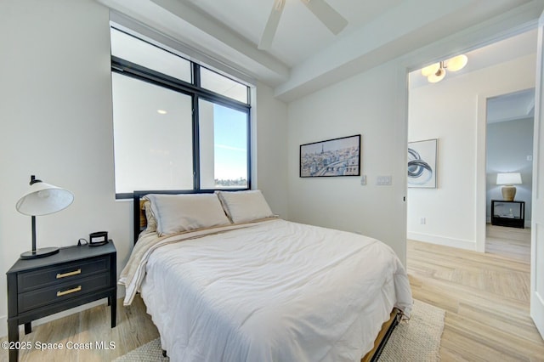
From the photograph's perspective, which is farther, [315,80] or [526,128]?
[526,128]

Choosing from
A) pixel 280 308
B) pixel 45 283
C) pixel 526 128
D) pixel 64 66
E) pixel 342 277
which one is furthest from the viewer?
pixel 526 128

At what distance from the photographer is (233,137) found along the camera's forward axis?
10.4 ft

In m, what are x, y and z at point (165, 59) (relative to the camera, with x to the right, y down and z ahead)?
(-1.30, -1.48, 2.43)

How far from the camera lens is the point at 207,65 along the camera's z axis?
267 centimetres

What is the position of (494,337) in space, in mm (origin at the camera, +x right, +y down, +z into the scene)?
(1672, 1180, 1502)

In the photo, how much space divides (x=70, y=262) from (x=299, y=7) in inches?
119

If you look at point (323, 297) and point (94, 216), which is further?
point (94, 216)

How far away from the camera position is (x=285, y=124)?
12.4 feet

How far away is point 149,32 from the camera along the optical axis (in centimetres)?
216

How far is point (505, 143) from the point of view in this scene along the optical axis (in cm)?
520

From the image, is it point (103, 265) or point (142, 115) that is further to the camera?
point (142, 115)

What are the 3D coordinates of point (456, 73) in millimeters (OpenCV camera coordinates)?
(3105, -1806, 3354)

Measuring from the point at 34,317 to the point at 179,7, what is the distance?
2787mm

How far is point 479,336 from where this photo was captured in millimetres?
1514

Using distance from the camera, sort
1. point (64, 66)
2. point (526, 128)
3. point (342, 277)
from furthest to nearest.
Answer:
point (526, 128)
point (64, 66)
point (342, 277)

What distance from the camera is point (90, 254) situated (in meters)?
1.53

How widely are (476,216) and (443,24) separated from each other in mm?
2990

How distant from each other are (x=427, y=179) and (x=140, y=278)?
15.1 ft

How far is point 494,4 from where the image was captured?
5.54 feet

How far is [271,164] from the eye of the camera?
354cm

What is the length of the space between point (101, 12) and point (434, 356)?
12.8 feet

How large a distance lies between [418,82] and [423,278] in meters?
3.30
